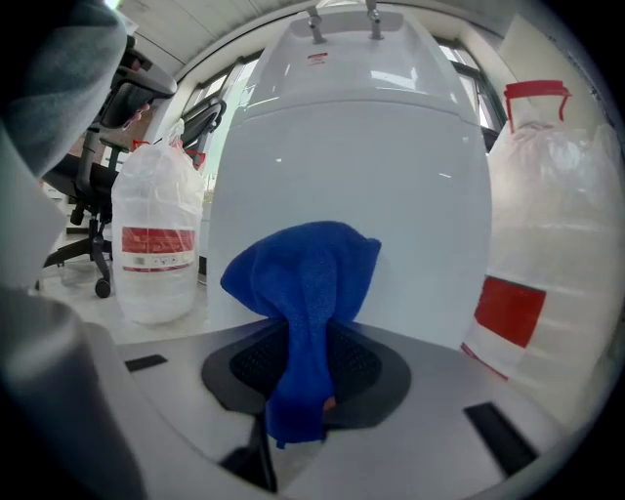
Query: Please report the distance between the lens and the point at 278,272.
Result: 10.8 centimetres.
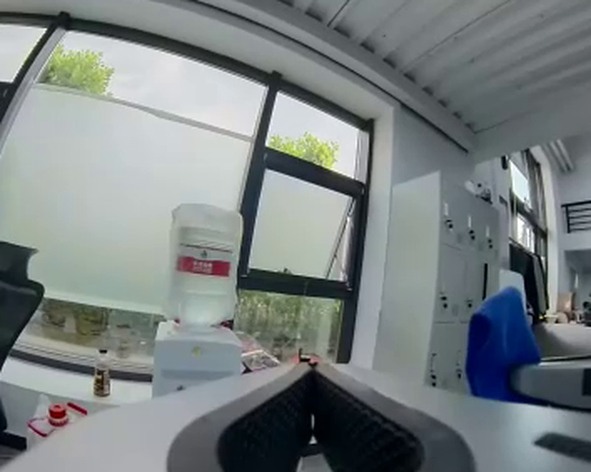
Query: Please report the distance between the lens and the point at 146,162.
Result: 140.5 centimetres.
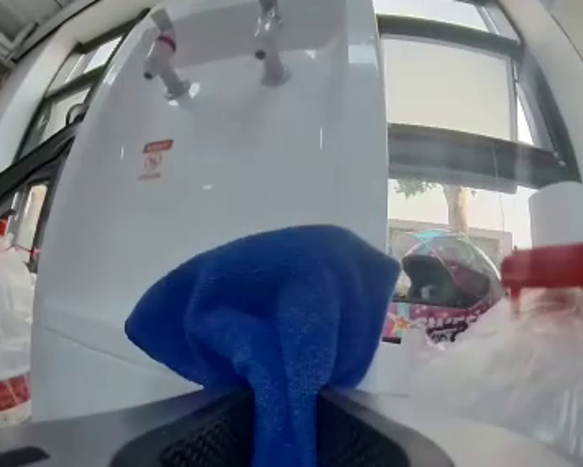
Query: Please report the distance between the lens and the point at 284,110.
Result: 20.9 centimetres.
